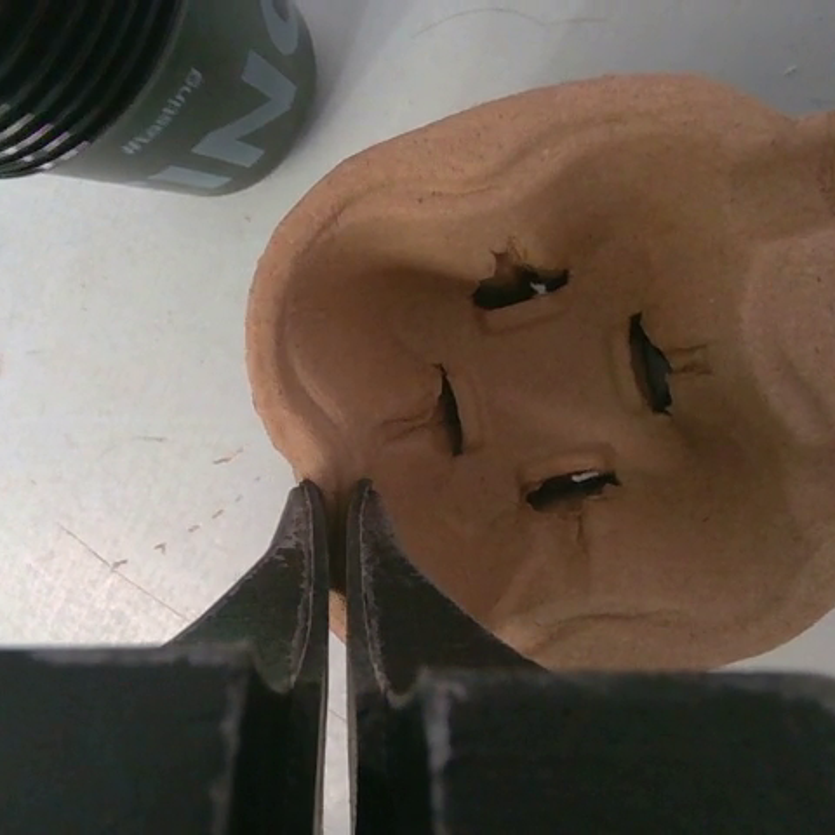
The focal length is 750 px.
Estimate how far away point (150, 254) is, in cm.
25.3
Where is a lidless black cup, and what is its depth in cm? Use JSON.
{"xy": [39, 89], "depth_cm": 12.9}
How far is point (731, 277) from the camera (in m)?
0.124
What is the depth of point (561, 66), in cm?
20.0
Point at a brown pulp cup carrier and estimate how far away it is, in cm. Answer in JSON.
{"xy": [578, 348], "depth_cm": 16.2}
